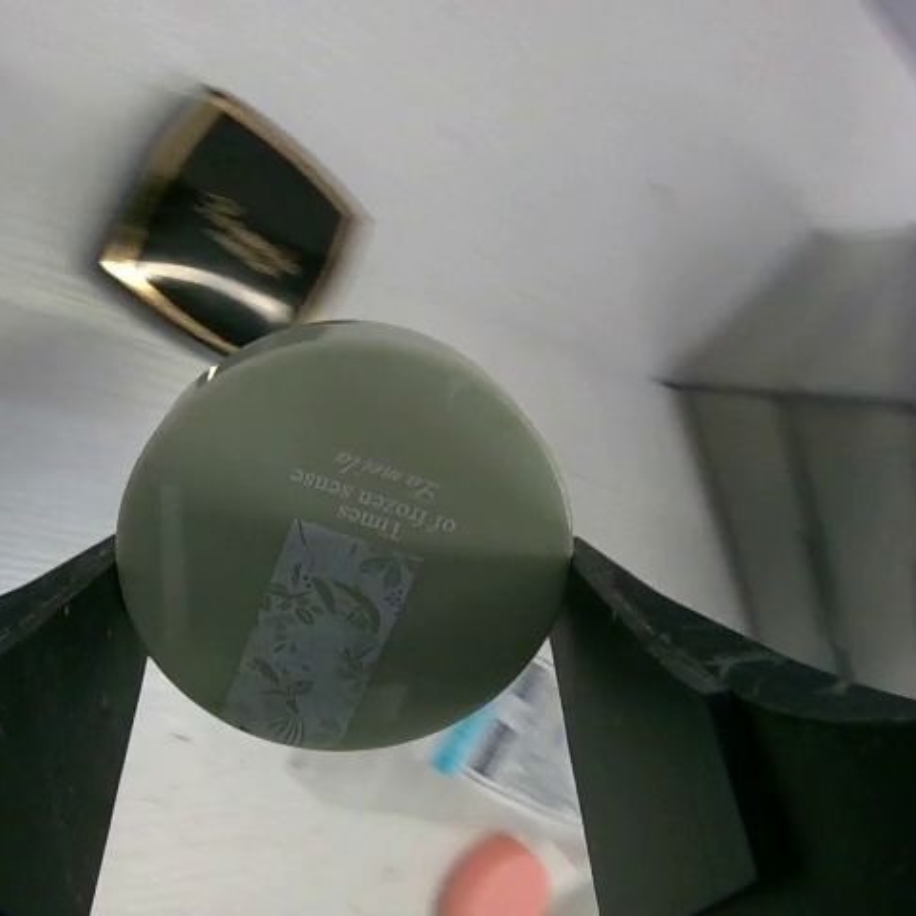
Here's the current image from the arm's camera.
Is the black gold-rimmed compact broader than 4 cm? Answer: Yes
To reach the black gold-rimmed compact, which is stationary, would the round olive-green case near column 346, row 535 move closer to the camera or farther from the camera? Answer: farther
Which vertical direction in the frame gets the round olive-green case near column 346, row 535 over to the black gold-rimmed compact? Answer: up
